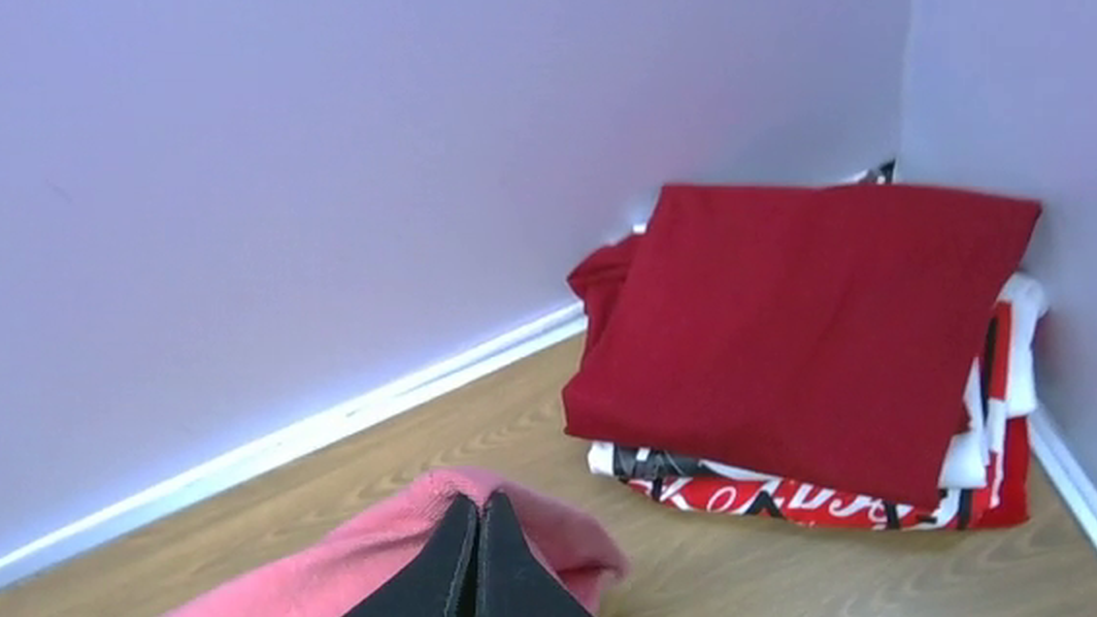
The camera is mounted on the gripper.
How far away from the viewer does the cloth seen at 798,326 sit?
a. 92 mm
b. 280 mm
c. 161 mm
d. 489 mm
d. 489 mm
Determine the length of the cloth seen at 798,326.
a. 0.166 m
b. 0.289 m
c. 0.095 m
b. 0.289 m
